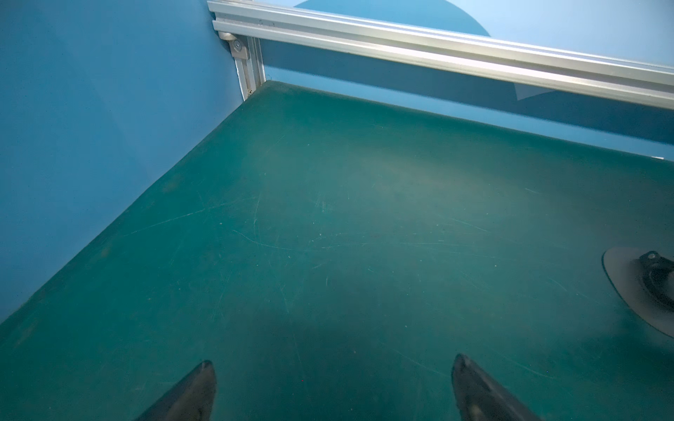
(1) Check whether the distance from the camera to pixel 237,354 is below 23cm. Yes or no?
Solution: Yes
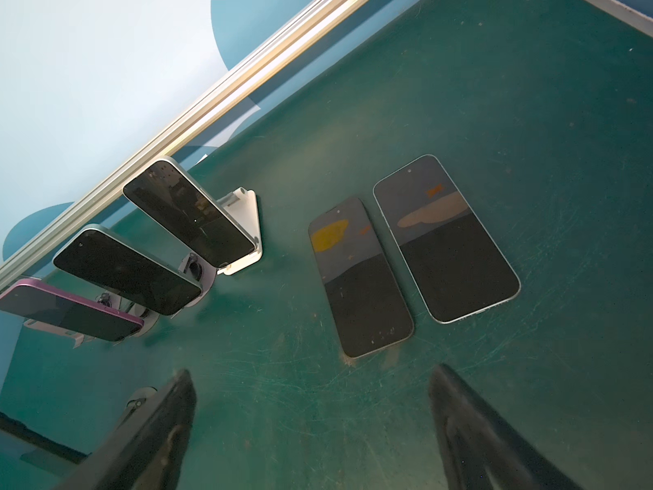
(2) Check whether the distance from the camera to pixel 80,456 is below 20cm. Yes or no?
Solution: No
